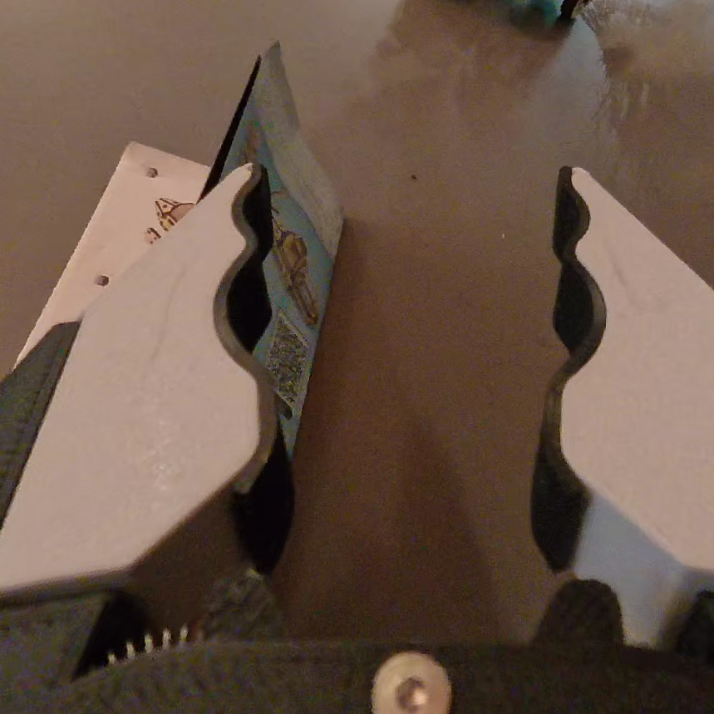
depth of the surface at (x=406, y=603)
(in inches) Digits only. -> 9
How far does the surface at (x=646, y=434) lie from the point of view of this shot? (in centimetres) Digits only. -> 8
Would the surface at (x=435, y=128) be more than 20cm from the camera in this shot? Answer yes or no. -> yes
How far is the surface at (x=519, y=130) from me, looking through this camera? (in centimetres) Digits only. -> 34
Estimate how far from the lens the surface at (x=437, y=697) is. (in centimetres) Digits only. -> 6
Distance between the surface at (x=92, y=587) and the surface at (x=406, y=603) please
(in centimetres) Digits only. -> 17
